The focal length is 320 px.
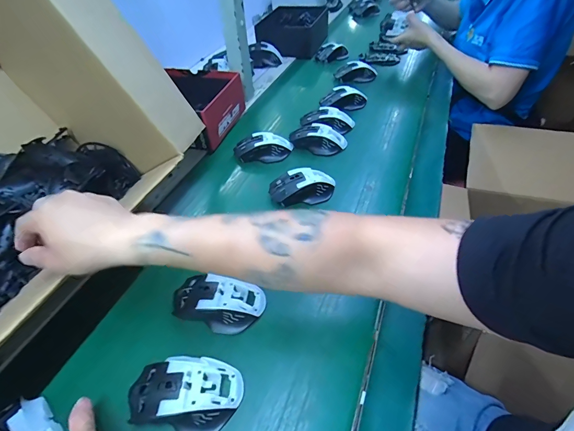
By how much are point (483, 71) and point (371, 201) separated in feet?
1.48

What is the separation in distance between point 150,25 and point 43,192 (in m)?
0.71

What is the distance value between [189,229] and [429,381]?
431 millimetres

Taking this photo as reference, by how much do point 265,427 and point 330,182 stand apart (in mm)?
370

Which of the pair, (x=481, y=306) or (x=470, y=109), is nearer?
(x=481, y=306)

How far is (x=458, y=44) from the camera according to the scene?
84.7 cm

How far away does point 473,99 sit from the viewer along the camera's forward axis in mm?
801

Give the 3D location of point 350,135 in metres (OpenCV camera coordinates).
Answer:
(0.134, -0.169, 0.674)

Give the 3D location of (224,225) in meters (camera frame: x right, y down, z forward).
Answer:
(-0.059, 0.009, 0.298)

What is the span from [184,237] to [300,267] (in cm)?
10.8

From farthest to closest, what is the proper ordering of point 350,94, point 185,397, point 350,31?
point 350,31, point 350,94, point 185,397

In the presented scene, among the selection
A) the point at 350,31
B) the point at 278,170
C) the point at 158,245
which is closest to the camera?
the point at 158,245

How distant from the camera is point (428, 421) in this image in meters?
0.44

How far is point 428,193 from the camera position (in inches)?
21.40

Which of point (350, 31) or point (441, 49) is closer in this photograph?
point (441, 49)

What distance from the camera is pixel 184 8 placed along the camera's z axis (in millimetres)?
890

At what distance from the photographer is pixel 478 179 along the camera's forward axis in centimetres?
80.0

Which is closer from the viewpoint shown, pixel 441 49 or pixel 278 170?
pixel 278 170

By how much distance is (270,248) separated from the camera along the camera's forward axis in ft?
0.95

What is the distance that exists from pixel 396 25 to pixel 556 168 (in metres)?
0.53

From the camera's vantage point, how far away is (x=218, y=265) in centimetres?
29.6

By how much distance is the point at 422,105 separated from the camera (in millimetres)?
764

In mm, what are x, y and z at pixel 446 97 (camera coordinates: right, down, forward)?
(386, -286, 774)
